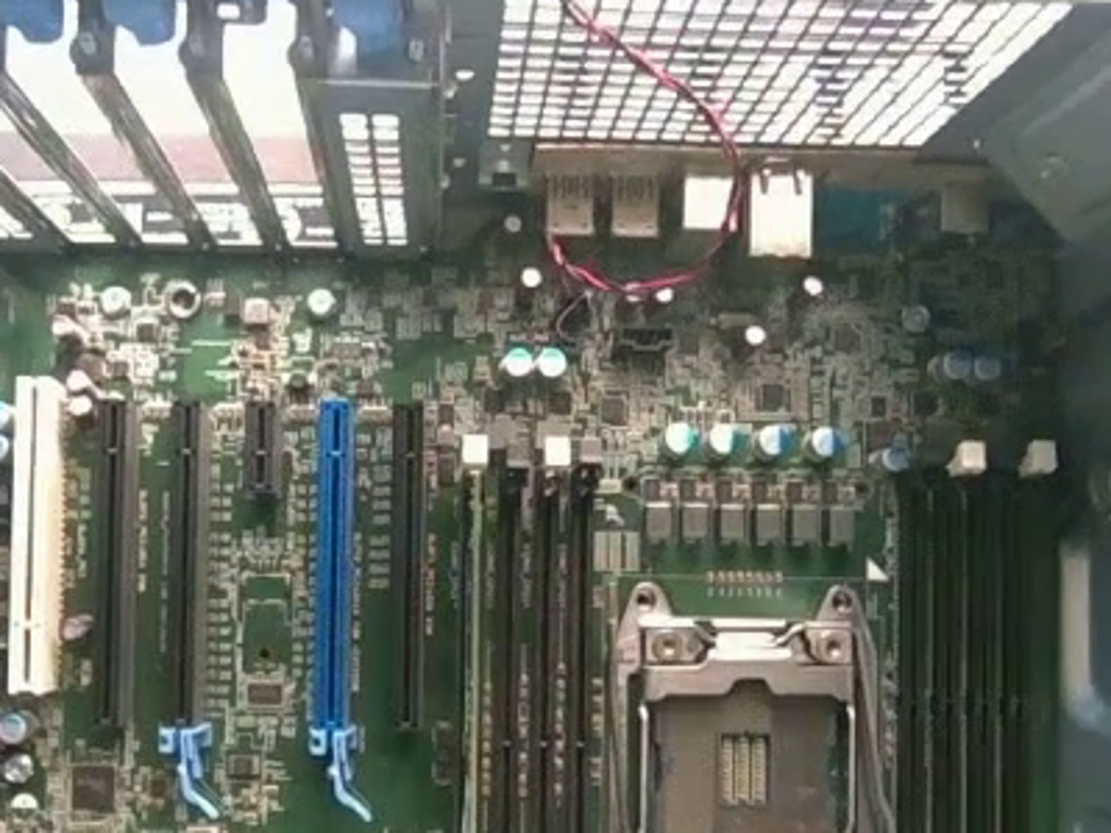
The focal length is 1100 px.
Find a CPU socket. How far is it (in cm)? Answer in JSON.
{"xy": [747, 806], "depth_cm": 30.8}
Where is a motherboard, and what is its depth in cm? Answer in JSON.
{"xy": [407, 608], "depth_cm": 30.7}
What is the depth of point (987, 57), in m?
0.232
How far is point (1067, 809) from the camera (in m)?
0.308
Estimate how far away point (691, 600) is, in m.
0.312
